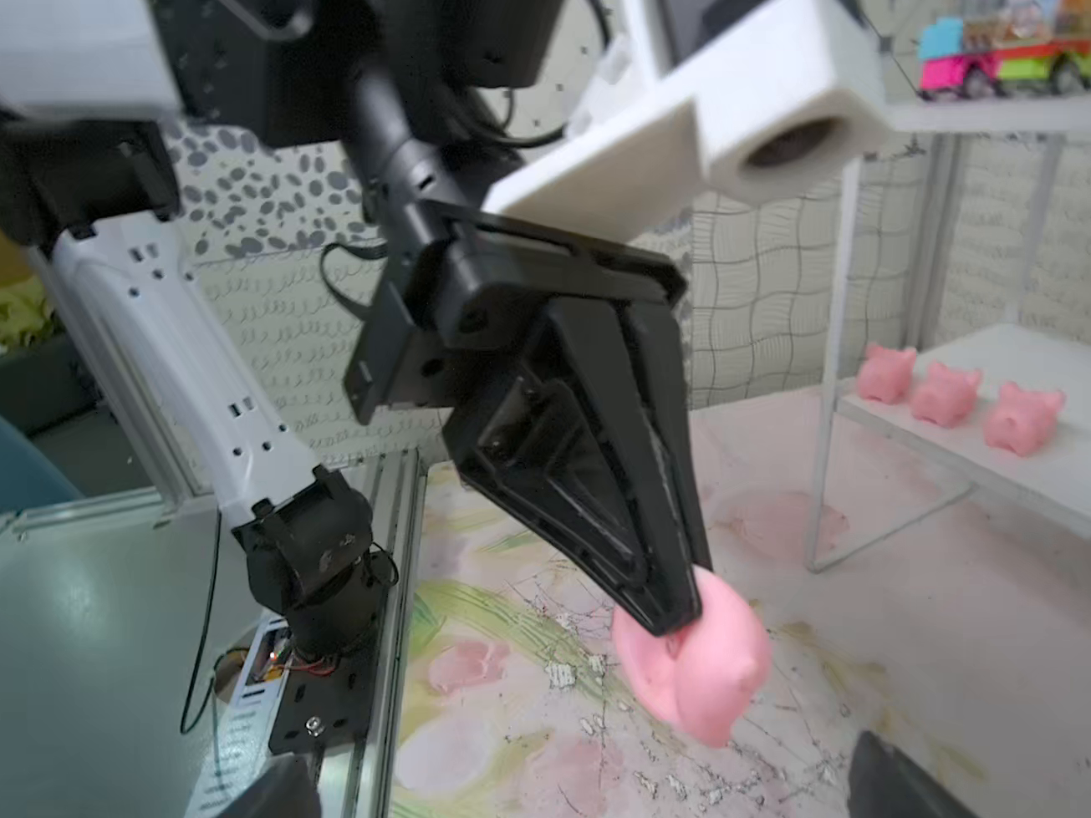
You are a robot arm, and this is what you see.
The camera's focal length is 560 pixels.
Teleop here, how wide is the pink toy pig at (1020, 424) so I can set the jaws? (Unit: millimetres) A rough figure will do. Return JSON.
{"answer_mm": 35}
